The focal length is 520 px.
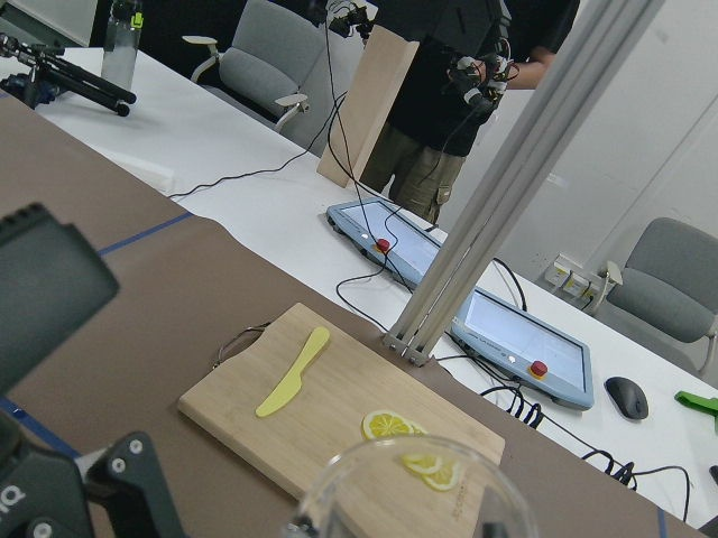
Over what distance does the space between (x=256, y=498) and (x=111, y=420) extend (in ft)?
0.514

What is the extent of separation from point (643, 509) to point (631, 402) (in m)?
0.393

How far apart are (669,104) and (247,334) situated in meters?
2.207

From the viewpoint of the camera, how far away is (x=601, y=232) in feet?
8.042

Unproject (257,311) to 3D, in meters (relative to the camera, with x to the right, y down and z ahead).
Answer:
(-0.139, 0.059, 0.700)

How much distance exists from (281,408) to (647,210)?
2.292m

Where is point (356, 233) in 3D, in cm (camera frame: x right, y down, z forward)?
(-0.9, -7.4, 114.5)

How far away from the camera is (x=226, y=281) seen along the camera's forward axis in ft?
2.366

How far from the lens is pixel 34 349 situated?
0.156 meters

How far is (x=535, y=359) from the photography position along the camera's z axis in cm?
102.2

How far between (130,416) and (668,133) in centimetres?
238.8

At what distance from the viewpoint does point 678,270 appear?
2139 mm

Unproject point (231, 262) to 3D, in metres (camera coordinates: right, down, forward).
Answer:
(-0.188, -0.007, 0.761)

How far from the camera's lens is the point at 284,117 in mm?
2281

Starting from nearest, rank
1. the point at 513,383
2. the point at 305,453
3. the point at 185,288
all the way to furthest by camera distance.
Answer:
1. the point at 305,453
2. the point at 185,288
3. the point at 513,383

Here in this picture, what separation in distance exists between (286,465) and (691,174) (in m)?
2.353

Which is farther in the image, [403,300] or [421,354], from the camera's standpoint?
[403,300]

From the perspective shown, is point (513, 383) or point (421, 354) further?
point (513, 383)

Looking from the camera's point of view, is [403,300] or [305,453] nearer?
[305,453]

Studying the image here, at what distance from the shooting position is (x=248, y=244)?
100.2 centimetres

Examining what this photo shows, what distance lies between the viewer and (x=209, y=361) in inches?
23.54

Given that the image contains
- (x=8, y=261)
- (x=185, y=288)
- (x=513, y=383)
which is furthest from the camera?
(x=513, y=383)

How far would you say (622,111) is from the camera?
7.293ft
